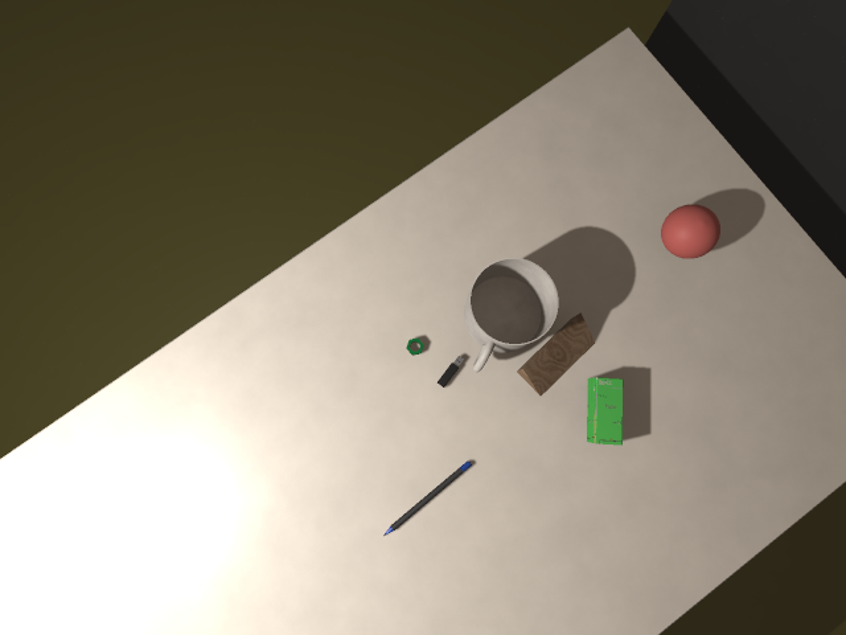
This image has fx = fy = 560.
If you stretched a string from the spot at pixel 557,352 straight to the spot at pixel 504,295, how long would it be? 3.8 in
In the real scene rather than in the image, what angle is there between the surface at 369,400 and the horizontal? 0°
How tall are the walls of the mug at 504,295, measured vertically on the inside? 3.3 in
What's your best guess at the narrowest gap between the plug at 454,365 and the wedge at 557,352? 2.7 in
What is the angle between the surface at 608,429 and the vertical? 90°
